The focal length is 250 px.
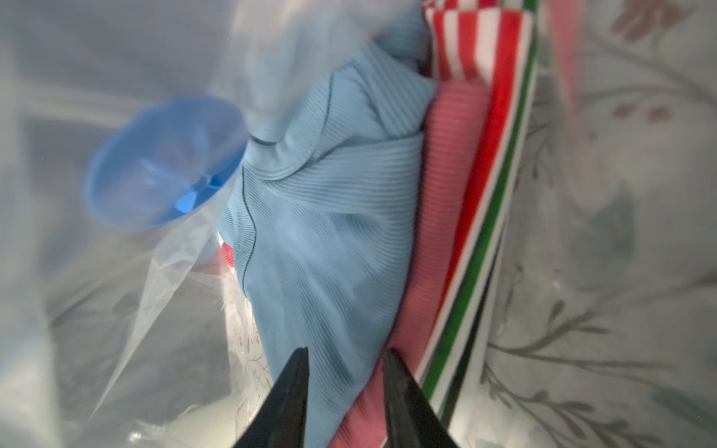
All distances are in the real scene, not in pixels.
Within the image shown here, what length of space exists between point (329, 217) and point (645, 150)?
0.10m

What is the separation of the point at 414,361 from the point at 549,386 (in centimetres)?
4.4

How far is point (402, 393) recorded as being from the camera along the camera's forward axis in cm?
7.0

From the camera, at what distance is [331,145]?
3.89 inches

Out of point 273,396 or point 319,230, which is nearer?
point 273,396

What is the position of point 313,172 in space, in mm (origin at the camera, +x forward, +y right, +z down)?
(108, -15, -19)

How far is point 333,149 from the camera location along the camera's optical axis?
9.9cm

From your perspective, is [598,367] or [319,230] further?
[319,230]

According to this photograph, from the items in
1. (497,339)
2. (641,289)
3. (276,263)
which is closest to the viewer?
(641,289)

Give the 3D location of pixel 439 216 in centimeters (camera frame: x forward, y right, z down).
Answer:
(8.6, 3.2, -0.1)

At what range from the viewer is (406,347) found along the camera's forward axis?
0.10 m

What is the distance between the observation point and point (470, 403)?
0.352ft

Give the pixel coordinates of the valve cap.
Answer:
(163, 162)

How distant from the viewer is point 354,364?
10.4cm

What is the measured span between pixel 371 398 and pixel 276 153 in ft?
0.38

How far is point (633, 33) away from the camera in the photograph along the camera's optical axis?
0.07m

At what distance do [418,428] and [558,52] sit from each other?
109 millimetres

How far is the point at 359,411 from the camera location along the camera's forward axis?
0.354 feet
